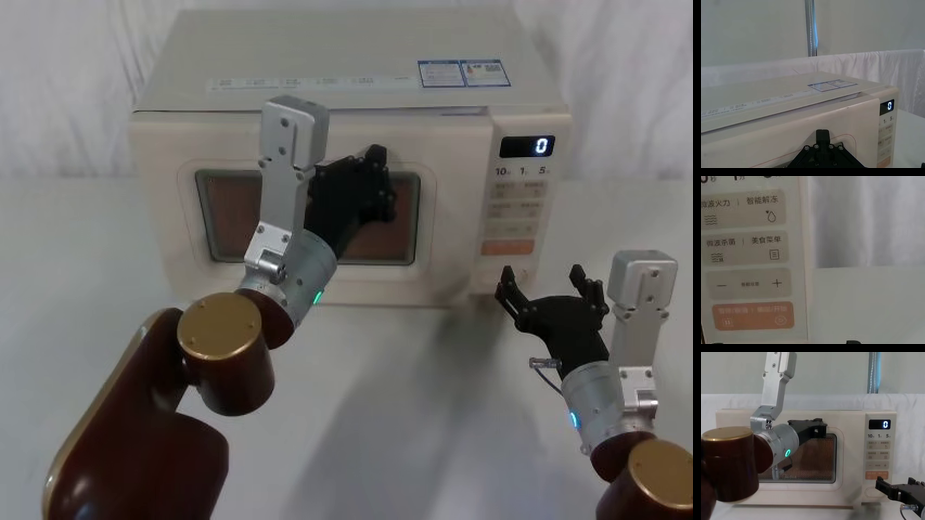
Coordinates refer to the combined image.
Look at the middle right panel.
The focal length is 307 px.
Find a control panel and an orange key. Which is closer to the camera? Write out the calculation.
Control panel: at (746, 201), depth ≈ 19.1 cm
Orange key: at (753, 317), depth ≈ 22.2 cm
Depths: 19.1 < 22.2
Closer: control panel
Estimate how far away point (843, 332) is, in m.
0.337
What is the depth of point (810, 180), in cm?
52.2
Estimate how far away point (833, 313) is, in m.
0.371
